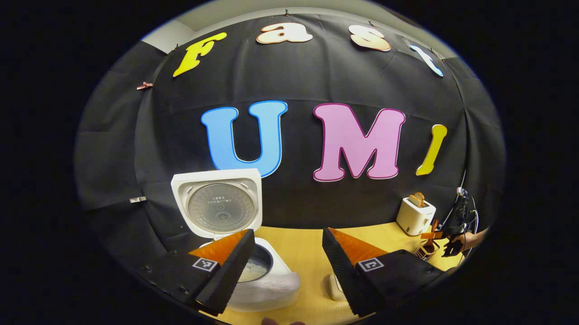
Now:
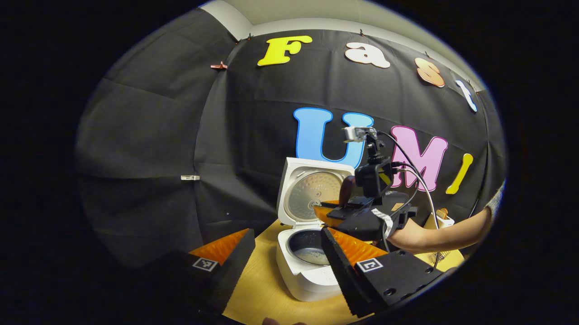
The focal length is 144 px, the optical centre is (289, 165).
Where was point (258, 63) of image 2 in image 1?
[173, 74]
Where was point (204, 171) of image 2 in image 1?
[148, 191]
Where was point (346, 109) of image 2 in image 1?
[253, 99]
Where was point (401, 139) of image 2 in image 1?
[331, 120]
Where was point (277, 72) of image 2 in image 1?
[188, 79]
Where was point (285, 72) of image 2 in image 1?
[193, 77]
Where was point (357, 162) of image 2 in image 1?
[277, 159]
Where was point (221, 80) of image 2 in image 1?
[147, 99]
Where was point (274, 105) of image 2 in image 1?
[186, 114]
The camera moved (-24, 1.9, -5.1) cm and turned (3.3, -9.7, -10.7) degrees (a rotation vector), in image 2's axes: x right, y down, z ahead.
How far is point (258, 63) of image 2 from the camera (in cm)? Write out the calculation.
In image 1: (173, 74)
Lens distortion: too large to triangulate
Estimated depth: about 58.6 cm
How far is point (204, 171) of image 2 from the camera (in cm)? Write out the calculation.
In image 1: (148, 191)
Lens distortion: too large to triangulate
Estimated depth: about 63.1 cm
